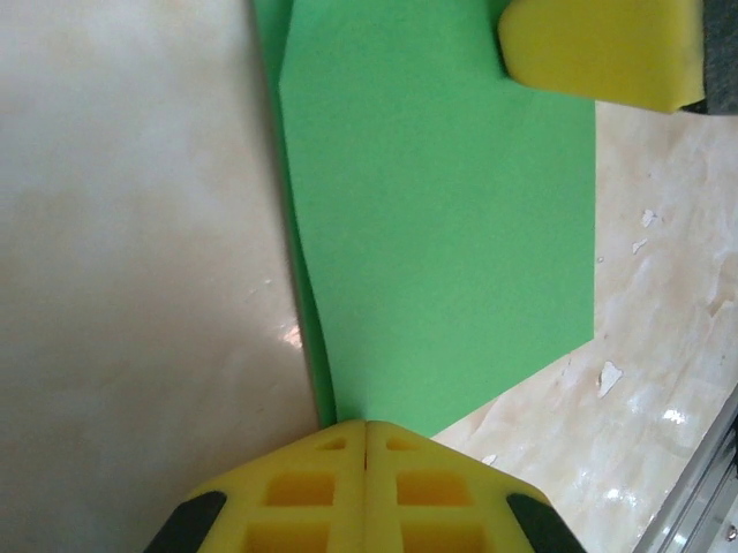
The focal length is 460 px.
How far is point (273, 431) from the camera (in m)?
0.083
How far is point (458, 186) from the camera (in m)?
0.098
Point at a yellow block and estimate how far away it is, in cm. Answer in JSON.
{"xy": [631, 52], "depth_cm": 7.7}
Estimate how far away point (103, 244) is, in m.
0.062
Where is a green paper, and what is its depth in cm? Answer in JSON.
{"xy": [442, 177], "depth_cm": 9.5}
